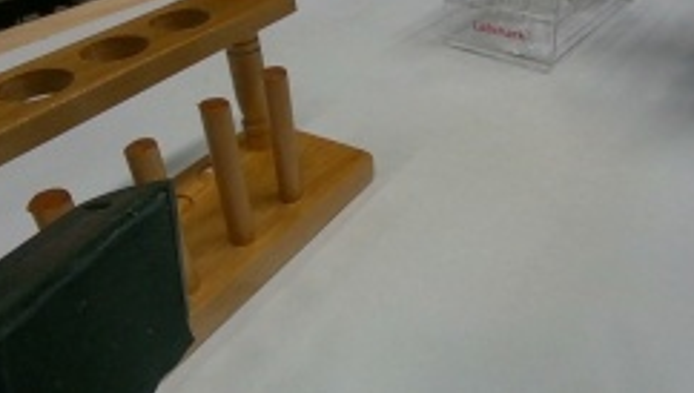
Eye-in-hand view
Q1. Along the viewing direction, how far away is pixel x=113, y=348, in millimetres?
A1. 76 millimetres.

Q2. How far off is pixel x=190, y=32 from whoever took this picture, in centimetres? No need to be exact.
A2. 23 centimetres.

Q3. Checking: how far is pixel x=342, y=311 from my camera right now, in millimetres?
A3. 230 millimetres.

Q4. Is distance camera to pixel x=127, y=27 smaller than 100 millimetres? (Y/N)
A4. N.

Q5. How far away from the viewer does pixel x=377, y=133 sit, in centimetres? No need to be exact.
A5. 33 centimetres.

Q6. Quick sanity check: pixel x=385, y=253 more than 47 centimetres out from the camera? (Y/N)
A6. N.

